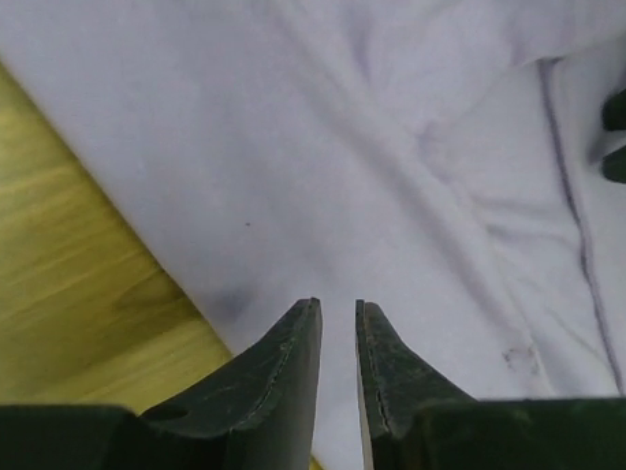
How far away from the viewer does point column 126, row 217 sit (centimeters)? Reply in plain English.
Its depth is about 15.6 centimetres.

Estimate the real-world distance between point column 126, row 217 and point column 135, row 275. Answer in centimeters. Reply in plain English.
The distance is about 1.7 centimetres.

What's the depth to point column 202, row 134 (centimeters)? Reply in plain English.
It's 15.9 centimetres away.

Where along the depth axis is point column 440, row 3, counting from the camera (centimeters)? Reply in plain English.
Roughly 18.1 centimetres from the viewpoint.

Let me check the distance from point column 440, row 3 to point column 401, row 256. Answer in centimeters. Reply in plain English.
They're about 8.9 centimetres apart.

